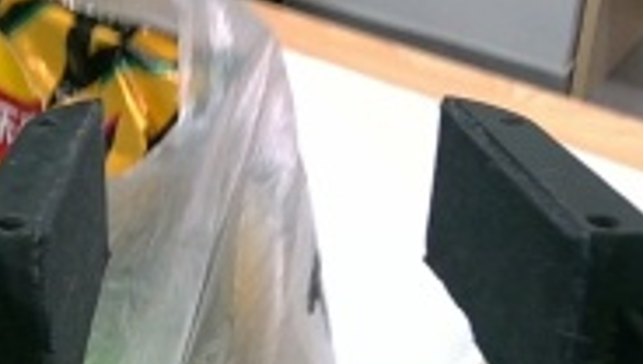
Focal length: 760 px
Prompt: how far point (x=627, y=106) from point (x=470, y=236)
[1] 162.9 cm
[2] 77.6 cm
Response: 1

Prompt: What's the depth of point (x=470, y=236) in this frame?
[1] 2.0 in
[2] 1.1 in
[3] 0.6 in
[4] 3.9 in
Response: 4

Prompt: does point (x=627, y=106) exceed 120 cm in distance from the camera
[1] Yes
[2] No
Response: 1

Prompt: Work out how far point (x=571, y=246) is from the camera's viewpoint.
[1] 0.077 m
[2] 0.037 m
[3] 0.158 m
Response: 1

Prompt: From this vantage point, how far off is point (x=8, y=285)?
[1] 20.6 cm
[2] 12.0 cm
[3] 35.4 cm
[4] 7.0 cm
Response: 4

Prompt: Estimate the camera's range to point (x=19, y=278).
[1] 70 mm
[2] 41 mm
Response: 1

